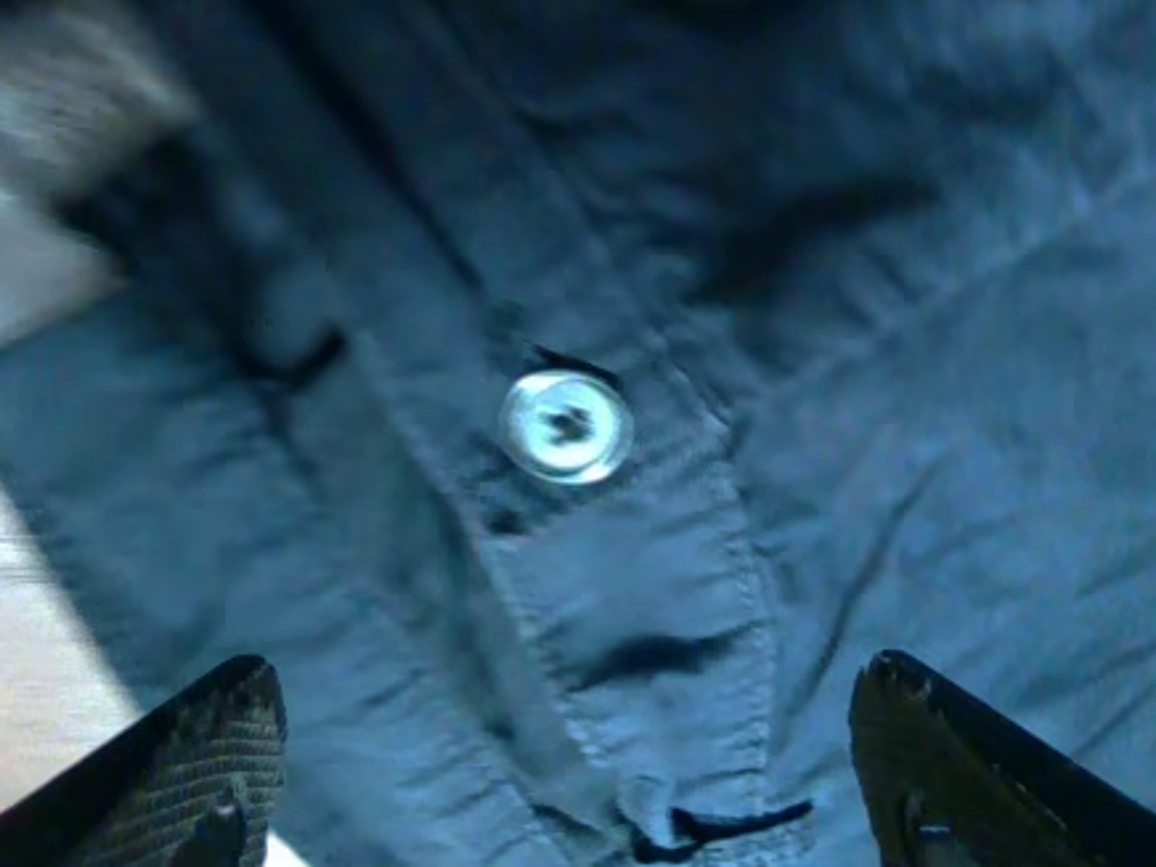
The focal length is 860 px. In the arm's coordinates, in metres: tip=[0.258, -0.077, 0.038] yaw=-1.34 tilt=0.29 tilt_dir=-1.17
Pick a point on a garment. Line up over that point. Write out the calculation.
Garment: pixel (926, 184)
Where the gripper would land: (480, 487)
Error right in the image: about 0.074 m
Error up in the image: about 0.045 m
Image right, in the arm's axes = (cos(yaw), sin(yaw)) = (cos(-1.34), sin(-1.34)) = (0.229, -0.973)
Image up, in the arm's axes = (-sin(yaw), cos(yaw)) = (0.973, 0.229)
Move = error right * image right + error up * image up = 0.074 * (0.229, -0.973) + 0.045 * (0.973, 0.229) = (0.061, -0.062) m
Target = tip + move = (0.258, -0.077) + (0.061, -0.062) = (0.319, -0.139) m
Distance to move = sqrt(0.061^2 + (-0.062)^2) = 0.087 m
Lined up already (within 0.02 m)? 0.087 >= 0.02, so no
